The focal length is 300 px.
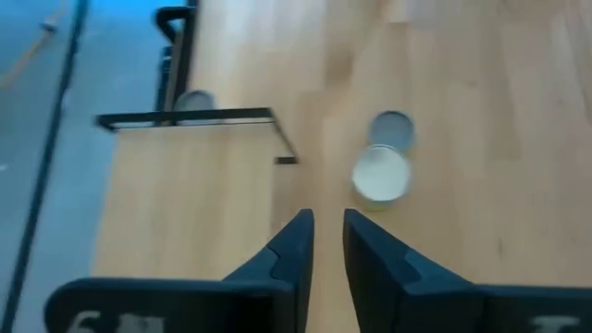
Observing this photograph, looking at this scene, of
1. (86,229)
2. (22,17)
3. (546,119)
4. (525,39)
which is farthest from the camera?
(22,17)

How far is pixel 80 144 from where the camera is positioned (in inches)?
63.20

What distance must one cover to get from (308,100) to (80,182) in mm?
1564

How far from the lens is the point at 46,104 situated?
5.647 feet

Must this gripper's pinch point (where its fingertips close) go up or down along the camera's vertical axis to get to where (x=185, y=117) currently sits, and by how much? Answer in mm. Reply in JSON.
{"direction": "up", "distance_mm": 75}

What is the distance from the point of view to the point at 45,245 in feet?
4.846

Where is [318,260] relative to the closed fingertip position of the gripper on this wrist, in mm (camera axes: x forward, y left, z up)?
(321, -19, -111)

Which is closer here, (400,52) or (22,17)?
(400,52)

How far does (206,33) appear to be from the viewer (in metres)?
0.569

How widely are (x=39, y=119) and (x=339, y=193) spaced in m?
2.018

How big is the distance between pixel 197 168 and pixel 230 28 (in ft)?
1.157

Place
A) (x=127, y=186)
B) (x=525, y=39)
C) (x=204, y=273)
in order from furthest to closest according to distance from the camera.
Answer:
(x=525, y=39) > (x=127, y=186) > (x=204, y=273)

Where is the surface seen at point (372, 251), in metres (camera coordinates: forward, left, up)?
(0.073, -0.018, -0.020)

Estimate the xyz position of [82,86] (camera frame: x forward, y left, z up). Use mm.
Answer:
(1713, 1248, 482)

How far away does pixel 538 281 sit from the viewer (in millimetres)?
380

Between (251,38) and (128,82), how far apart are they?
1429 millimetres

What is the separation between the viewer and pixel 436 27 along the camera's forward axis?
499 millimetres

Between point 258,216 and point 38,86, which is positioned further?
point 38,86

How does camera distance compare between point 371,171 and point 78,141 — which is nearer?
point 371,171

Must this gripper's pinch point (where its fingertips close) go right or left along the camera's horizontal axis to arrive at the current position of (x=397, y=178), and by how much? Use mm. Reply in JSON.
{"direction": "right", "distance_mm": 105}

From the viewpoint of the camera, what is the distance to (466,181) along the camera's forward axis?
1.399 ft

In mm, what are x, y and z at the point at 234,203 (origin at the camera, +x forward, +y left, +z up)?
(317, 68, -35)

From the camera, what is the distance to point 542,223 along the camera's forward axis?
0.397m

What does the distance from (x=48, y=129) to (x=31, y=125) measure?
12.5 cm

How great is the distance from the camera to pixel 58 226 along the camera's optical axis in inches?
58.80

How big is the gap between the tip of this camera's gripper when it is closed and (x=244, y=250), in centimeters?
21.2

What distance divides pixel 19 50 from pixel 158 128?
2.308 meters
